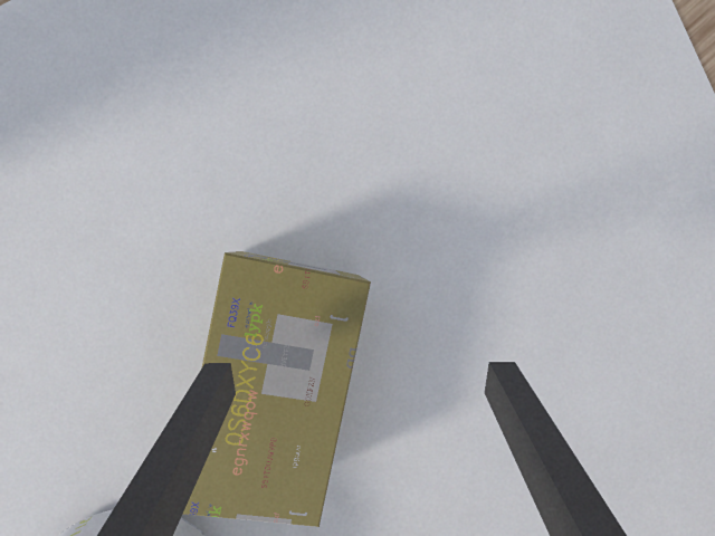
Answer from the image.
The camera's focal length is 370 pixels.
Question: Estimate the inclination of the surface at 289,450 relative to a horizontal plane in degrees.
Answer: 0

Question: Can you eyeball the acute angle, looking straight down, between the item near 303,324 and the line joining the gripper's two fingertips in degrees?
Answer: 78

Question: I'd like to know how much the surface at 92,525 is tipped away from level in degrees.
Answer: 90

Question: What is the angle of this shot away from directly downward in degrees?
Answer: 9

